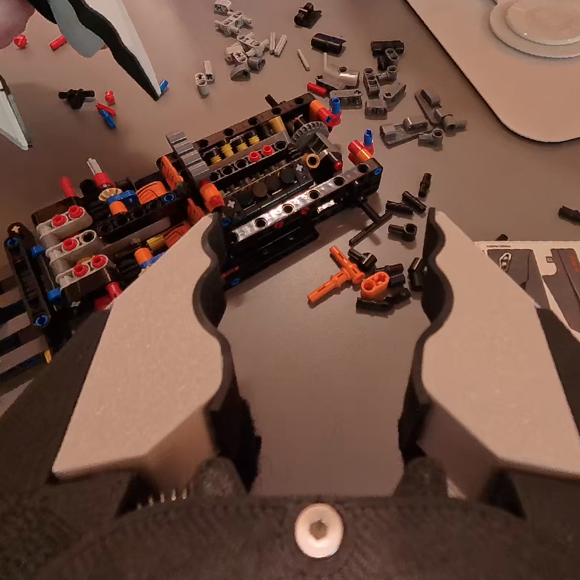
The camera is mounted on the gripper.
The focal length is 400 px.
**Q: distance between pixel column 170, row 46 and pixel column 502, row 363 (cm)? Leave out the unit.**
34.9

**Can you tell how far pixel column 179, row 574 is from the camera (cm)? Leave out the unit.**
5.0

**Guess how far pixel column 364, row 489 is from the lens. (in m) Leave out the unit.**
0.168

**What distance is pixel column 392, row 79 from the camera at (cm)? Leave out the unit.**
27.8

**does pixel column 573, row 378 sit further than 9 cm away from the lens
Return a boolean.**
false

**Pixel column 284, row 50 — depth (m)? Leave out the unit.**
0.305

